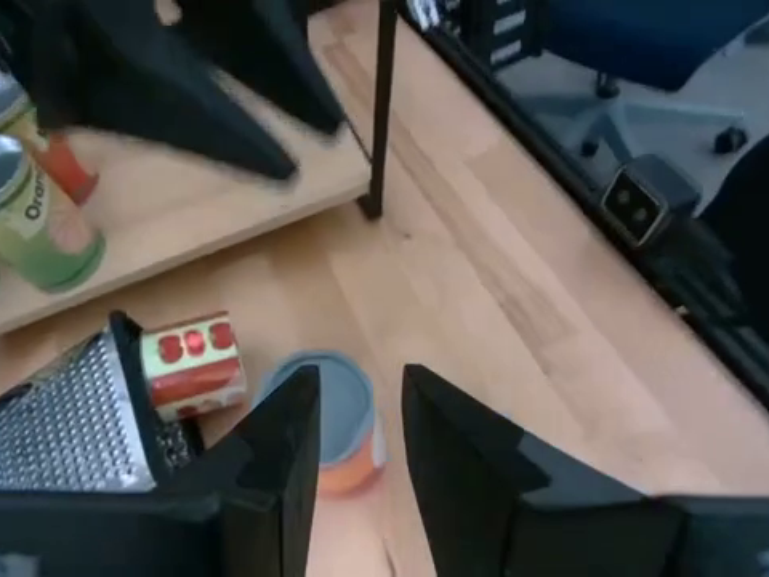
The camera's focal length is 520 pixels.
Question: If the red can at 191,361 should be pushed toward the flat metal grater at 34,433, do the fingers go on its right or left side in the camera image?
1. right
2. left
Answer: 1. right

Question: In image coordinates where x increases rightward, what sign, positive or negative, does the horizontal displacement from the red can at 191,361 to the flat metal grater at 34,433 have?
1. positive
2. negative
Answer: 2. negative

